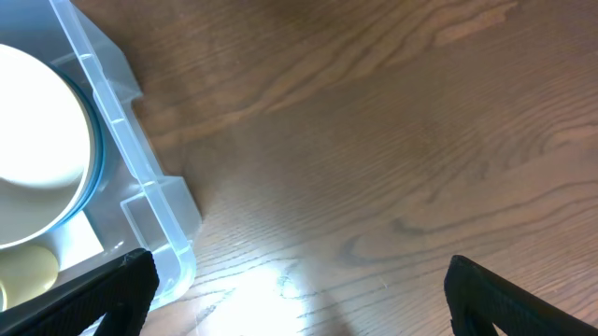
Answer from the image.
1. How far the fingers are from the container at (142,214)? Answer in a sentence.
Distance from the claw tips to the container at (142,214) is estimated at 0.305 m.
